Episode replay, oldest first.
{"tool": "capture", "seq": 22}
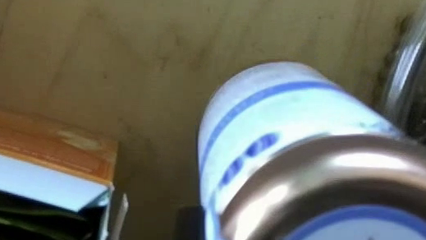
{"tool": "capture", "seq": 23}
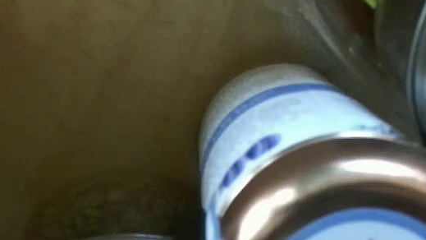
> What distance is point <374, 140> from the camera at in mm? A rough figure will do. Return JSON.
{"answer_mm": 128}
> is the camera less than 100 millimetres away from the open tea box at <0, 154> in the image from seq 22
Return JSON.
{"answer": false}
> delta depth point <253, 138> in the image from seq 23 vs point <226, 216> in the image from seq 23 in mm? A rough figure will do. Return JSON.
{"answer_mm": 22}
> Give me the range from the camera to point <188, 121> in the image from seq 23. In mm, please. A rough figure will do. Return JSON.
{"answer_mm": 265}
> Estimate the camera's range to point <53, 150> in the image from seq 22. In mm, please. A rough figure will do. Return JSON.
{"answer_mm": 221}
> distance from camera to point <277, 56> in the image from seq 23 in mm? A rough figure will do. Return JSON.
{"answer_mm": 258}
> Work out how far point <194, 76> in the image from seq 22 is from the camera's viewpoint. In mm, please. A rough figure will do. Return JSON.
{"answer_mm": 303}
